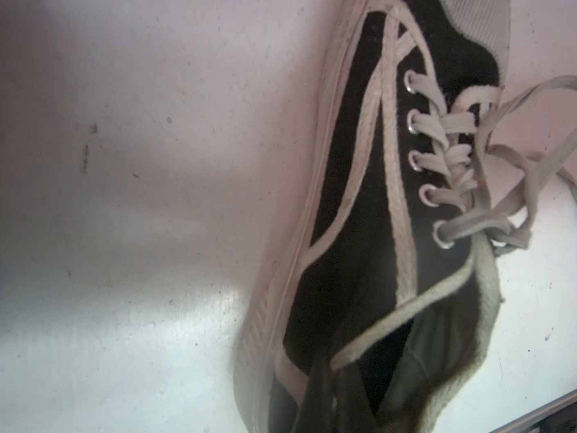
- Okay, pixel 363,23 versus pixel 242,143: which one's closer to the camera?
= pixel 363,23
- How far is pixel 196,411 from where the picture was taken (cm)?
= 14.7
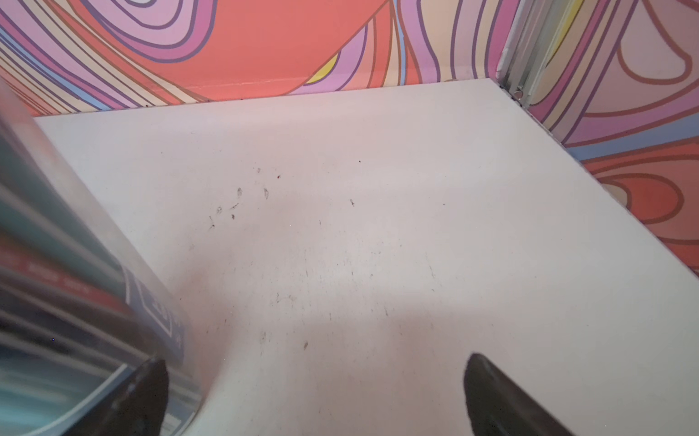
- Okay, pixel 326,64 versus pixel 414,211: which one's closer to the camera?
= pixel 414,211
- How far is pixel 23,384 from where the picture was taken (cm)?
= 7.8
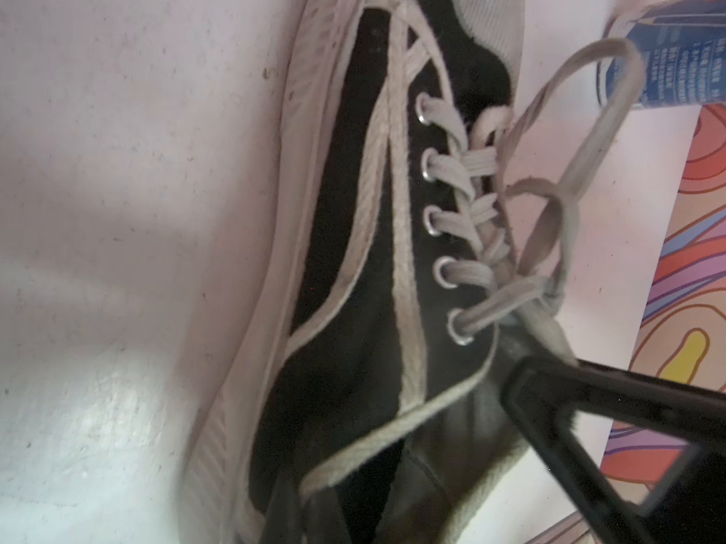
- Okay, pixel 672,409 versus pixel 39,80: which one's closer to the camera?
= pixel 39,80
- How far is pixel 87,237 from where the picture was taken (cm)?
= 9.2
